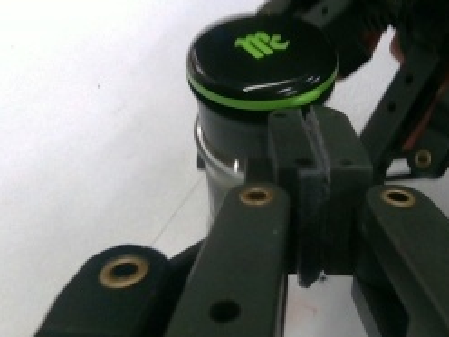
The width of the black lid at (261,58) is 4.1 cm.
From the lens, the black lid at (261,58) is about 11.0 cm away.
